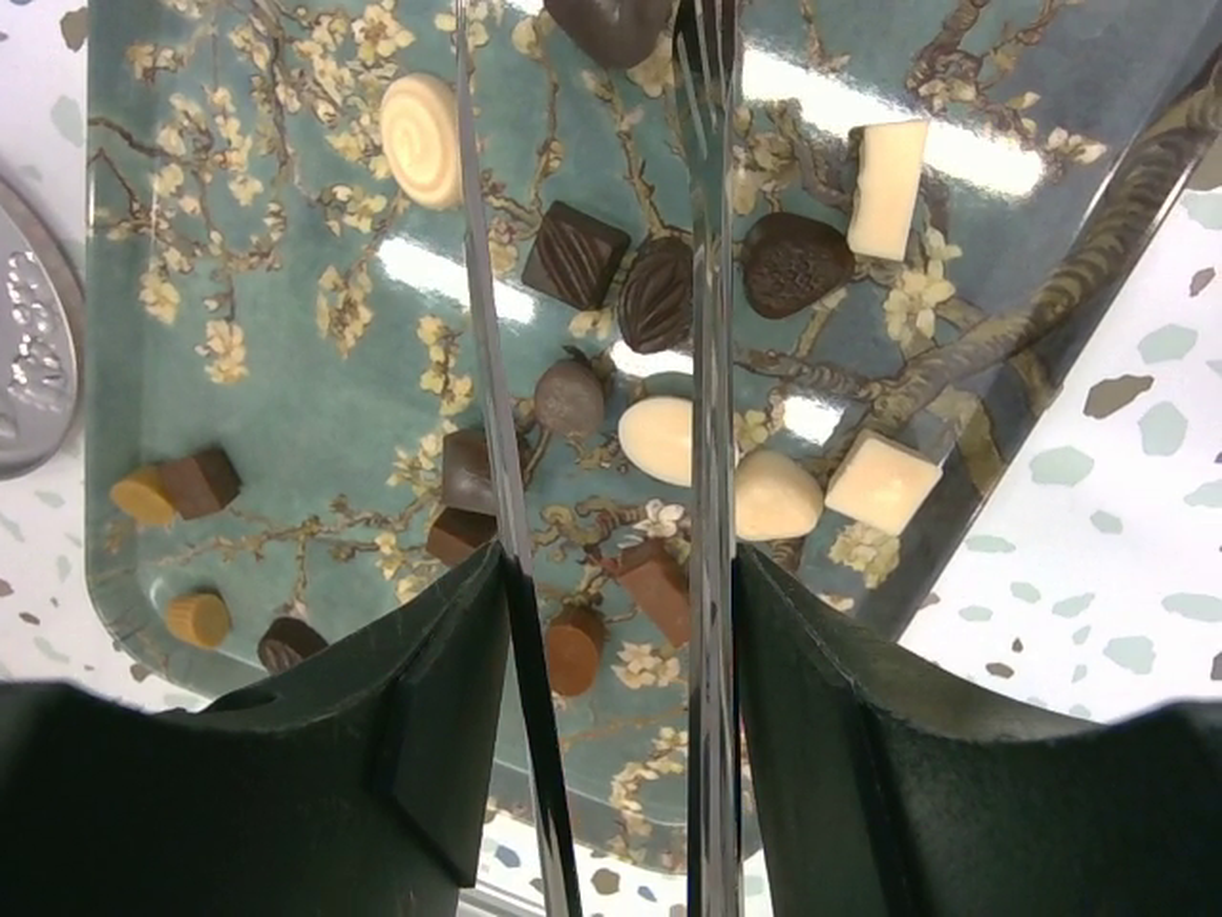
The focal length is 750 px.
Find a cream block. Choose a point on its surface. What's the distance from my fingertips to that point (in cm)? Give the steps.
Where the fingertips would meet: at (619, 560), depth: about 14.9 cm
Cream block: at (884, 478), depth: about 23.5 cm
Forward = object depth - fingertip depth = 23.5 - 14.9 = 8.6 cm
Right of the fingertips: about 8.2 cm
Down from the fingertips: about -1.5 cm
Straight-line distance = sqrt(forward^2 + right^2 + down^2) = sqrt(8.6^2 + 8.2^2 + (-1.5)^2) = 12.0 cm
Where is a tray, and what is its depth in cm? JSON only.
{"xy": [277, 319], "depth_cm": 26.5}
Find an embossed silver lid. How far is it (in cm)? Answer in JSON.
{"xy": [41, 295], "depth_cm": 28.1}
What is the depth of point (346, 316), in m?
0.259
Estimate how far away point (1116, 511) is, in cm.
25.0
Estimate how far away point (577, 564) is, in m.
0.285
